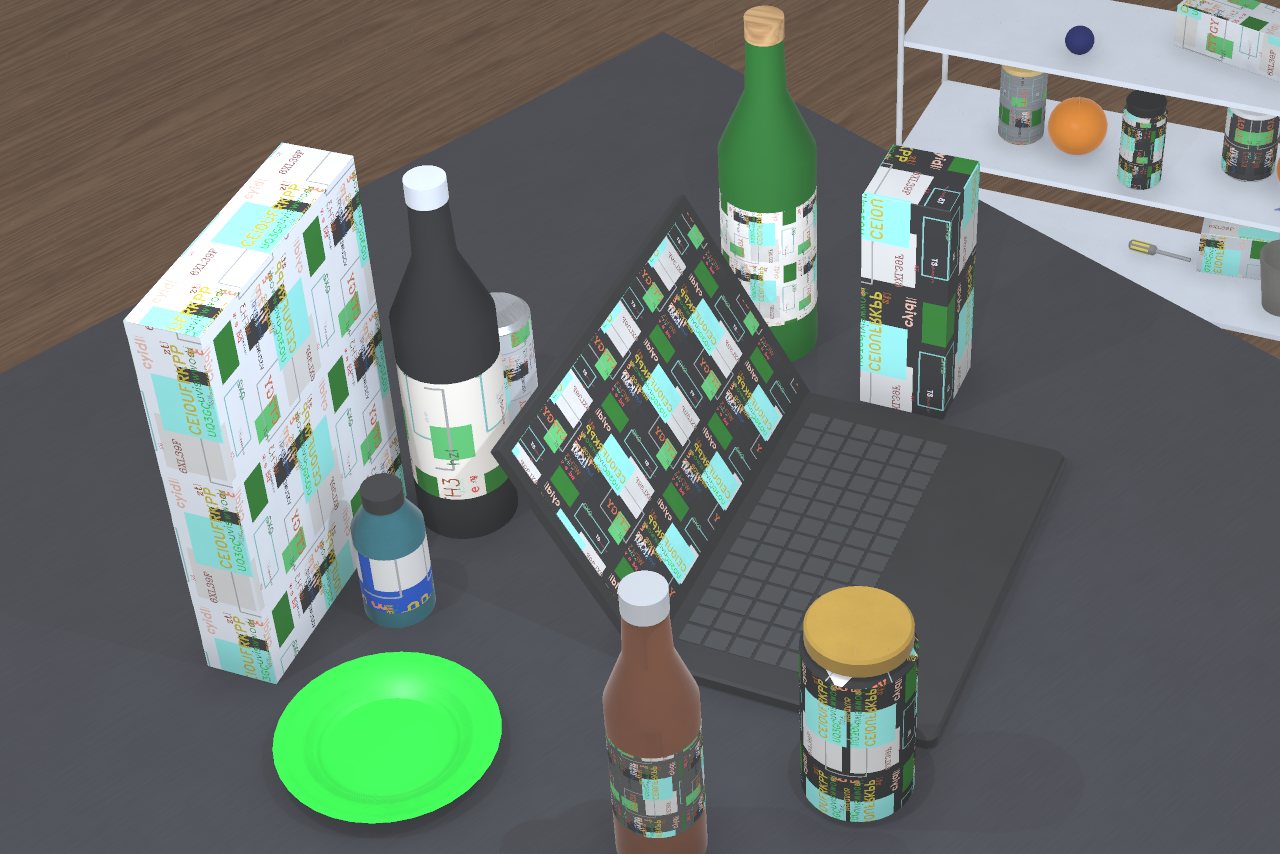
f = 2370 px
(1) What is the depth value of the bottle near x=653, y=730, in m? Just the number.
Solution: 1.43
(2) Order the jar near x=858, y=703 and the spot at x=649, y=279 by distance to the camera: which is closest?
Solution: jar near x=858, y=703
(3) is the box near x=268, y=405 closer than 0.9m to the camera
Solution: No
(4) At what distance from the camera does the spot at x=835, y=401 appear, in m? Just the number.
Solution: 1.86
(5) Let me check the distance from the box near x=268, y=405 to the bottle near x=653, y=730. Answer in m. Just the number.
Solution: 0.35
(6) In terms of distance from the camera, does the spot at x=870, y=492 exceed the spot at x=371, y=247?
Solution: No
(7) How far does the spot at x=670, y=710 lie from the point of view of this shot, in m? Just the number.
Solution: 1.43
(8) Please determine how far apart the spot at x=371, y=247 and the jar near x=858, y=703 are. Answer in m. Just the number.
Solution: 0.78
